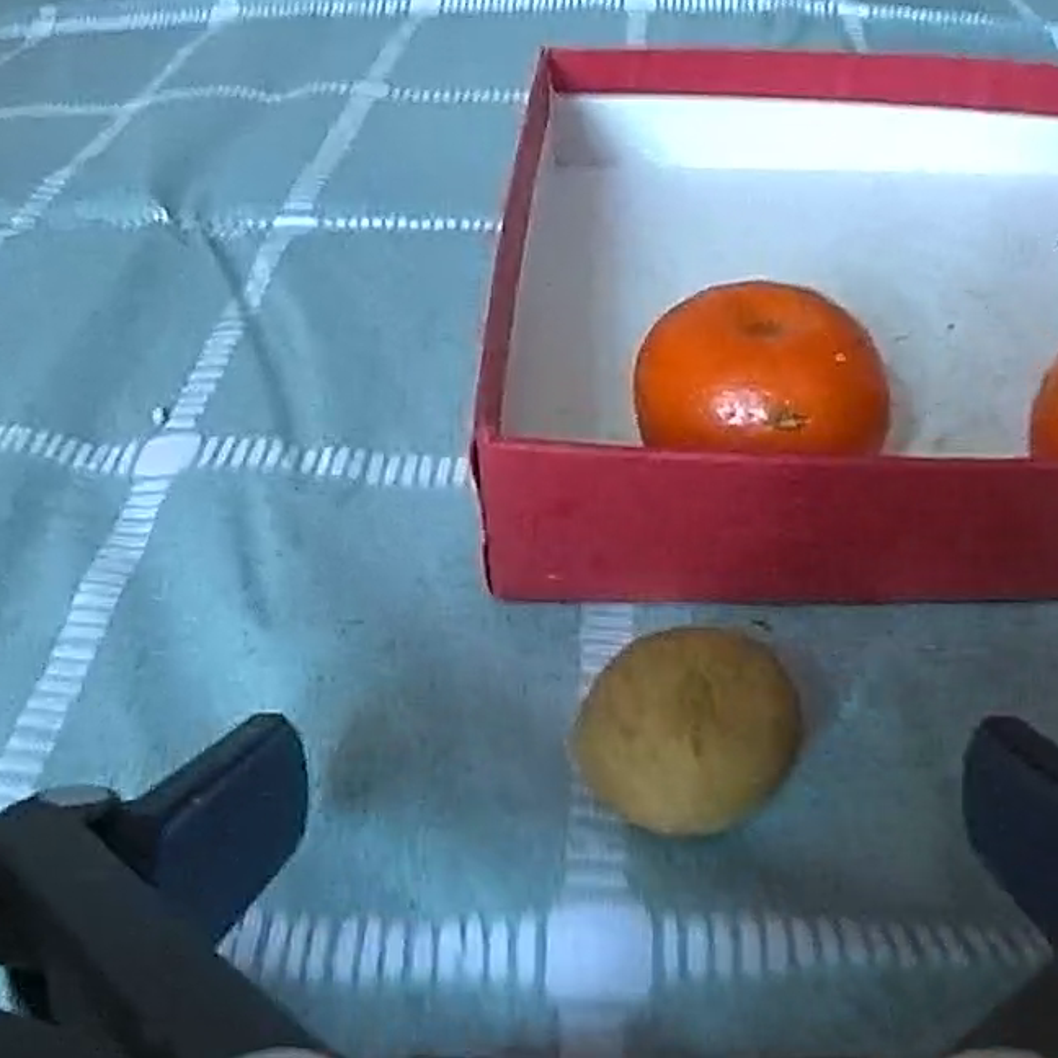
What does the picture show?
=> A gripper is open around a yellowish-brown round object on a checked cloth, in front of a red box holding orange fruit.
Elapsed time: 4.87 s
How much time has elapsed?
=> The elapsed time is 4.87 s.
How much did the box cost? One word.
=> Unknown
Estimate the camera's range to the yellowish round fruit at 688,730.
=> 6.0 in
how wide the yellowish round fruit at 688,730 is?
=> 1.2 in
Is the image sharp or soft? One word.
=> Soft
